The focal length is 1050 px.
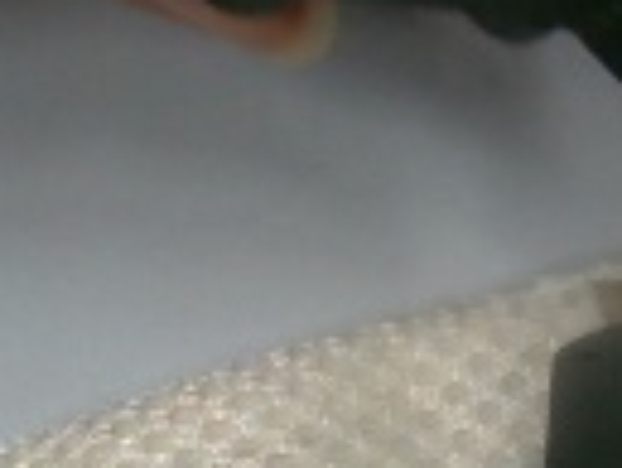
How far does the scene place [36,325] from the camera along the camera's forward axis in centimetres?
14.6

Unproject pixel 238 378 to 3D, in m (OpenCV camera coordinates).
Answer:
(-0.008, 0.017, 0.131)

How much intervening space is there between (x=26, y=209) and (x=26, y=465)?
36mm

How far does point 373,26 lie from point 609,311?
56 mm

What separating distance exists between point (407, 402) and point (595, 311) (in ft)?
0.080

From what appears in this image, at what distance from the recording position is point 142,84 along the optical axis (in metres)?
0.157

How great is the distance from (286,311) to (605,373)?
0.053m

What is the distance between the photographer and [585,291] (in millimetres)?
121

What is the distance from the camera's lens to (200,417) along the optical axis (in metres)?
0.130

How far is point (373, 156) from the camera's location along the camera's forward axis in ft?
0.458

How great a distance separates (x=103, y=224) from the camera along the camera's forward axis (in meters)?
0.149

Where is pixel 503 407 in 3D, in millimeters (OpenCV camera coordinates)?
(22, 20, 118)

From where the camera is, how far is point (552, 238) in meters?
0.126

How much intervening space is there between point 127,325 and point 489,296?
4.6 cm

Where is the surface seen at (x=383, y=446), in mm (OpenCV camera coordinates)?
(8, 24, 121)

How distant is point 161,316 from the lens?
14.0 centimetres

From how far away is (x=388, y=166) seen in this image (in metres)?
0.138
